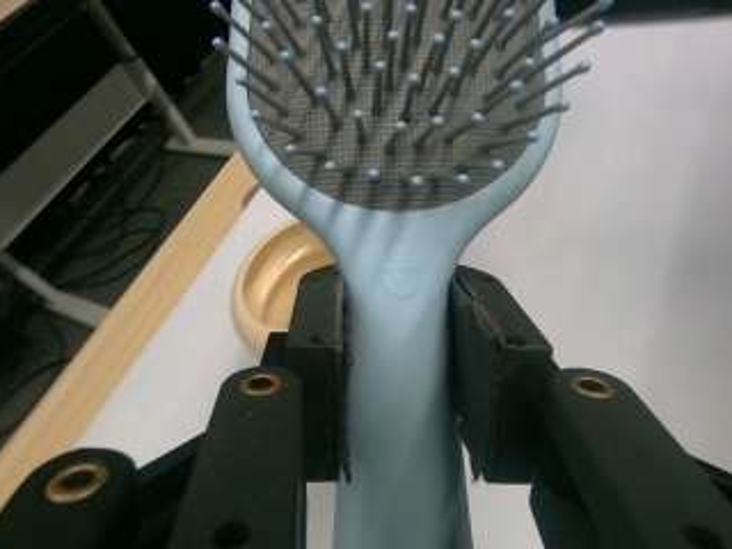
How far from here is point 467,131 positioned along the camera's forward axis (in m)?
0.09

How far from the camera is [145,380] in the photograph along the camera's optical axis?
0.39m

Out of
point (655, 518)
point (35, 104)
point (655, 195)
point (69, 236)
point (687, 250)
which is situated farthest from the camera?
point (69, 236)

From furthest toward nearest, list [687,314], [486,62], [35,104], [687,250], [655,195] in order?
1. [35,104]
2. [655,195]
3. [687,250]
4. [687,314]
5. [486,62]

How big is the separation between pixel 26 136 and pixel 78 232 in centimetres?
41.8

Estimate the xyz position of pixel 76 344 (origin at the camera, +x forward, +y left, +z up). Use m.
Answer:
(1.458, 0.868, -0.209)

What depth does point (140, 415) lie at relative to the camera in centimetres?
37.2

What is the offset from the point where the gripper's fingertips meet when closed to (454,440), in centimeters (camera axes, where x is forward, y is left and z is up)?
(-2.1, -1.0, -2.3)

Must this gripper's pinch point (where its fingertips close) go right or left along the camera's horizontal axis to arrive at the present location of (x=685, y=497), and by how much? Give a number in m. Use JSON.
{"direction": "right", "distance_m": 0.026}

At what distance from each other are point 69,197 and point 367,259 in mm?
2203

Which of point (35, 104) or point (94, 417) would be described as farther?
point (35, 104)

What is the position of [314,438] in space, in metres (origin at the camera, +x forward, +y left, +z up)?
(0.077, 0.008, -0.025)

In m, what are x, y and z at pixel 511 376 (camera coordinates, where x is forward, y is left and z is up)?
(0.074, -0.021, -0.015)

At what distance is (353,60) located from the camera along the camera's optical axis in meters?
0.09

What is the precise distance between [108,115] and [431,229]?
1.86m

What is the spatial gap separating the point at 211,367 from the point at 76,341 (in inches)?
52.16

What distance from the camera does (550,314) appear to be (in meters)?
0.32

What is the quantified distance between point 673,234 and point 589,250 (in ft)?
0.17

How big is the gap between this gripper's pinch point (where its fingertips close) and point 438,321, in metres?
0.02

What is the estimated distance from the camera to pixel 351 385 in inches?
3.63

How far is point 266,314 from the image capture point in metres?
0.30

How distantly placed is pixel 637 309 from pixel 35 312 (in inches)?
71.18

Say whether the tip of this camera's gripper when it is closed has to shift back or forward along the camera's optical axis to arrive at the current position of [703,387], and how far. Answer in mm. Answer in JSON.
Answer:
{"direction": "forward", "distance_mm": 159}

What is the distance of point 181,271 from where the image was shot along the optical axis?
1.601 ft

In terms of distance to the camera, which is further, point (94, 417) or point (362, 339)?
point (94, 417)

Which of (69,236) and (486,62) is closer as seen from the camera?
(486,62)

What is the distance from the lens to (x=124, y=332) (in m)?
0.46
